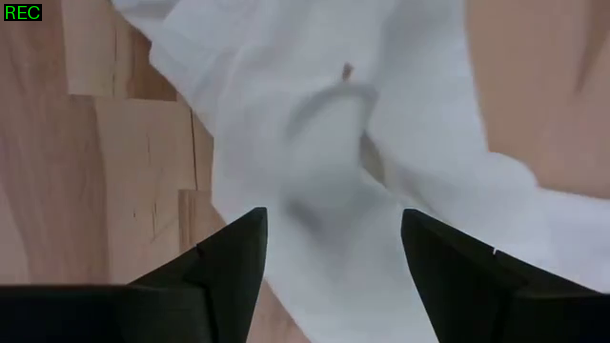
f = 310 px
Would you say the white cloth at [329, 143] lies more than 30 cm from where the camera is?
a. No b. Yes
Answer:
a.
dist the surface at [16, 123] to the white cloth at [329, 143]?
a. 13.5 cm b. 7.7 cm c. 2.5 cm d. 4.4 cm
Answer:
a.
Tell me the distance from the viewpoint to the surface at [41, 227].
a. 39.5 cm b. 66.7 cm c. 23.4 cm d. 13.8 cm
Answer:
d.
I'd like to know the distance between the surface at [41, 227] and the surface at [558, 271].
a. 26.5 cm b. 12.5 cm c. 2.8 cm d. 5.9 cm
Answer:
a.
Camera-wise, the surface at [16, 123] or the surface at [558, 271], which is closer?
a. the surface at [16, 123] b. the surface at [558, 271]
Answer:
a.
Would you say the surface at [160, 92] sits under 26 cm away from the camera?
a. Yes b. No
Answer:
a.
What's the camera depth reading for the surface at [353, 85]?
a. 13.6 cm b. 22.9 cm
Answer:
a.
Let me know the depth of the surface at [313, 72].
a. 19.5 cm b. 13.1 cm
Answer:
b.
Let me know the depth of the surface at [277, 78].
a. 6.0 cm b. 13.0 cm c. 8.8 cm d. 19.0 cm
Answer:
b.
